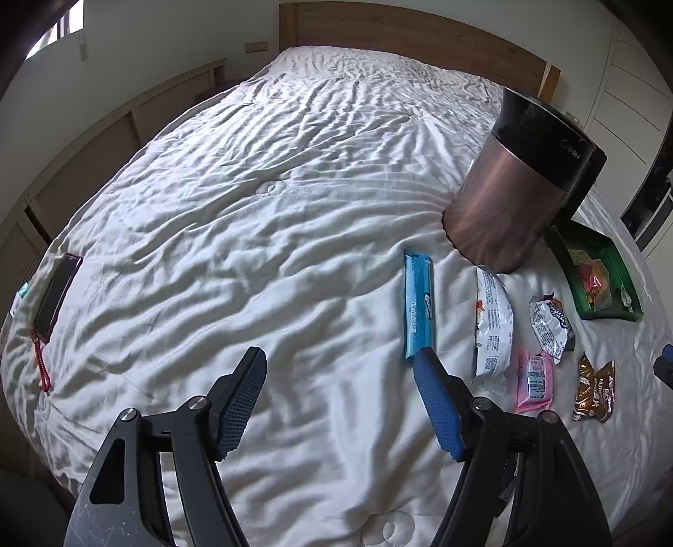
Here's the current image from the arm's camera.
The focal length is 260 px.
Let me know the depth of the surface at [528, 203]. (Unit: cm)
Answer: 23.0 cm.
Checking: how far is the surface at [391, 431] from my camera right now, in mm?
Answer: 184 mm.
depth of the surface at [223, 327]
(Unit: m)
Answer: 0.229 m.
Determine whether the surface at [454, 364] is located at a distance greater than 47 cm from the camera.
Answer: Nope.
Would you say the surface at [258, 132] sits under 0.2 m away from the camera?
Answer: Nope.
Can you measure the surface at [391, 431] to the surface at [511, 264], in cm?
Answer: 28.3 cm.
